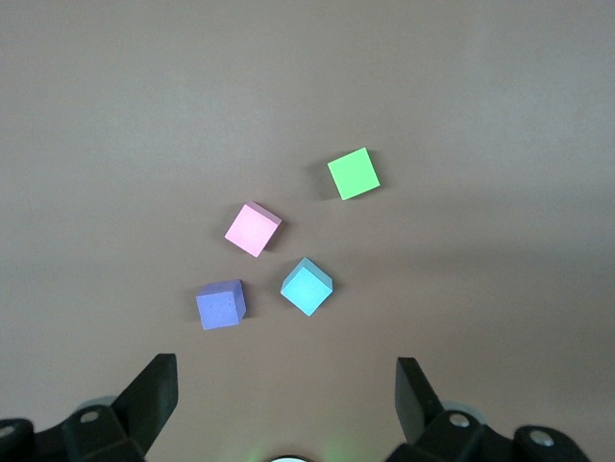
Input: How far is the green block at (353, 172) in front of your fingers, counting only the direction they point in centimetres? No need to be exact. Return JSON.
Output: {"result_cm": 40}
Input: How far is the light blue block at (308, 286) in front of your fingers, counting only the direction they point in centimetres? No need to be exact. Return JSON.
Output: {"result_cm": 42}
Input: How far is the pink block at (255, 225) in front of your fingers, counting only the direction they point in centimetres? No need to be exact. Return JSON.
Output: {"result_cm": 42}
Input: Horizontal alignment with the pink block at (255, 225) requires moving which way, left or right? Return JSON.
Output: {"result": "left"}
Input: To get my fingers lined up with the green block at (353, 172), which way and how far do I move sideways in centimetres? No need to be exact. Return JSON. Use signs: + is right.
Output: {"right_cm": 7}
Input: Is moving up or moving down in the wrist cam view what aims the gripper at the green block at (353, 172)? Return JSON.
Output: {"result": "up"}
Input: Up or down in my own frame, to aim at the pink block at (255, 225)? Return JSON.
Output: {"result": "up"}
